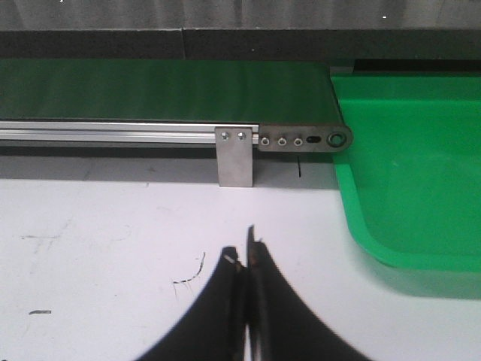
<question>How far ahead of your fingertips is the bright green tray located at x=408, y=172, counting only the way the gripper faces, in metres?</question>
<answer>0.260 m.</answer>
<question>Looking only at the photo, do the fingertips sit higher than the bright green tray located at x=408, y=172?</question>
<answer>No.</answer>
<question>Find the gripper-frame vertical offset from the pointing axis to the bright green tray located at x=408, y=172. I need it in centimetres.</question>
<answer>6.3 cm down.</answer>
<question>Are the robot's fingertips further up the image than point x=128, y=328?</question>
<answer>Yes.</answer>
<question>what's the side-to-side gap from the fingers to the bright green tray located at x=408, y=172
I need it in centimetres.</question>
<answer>16.9 cm to the right.</answer>
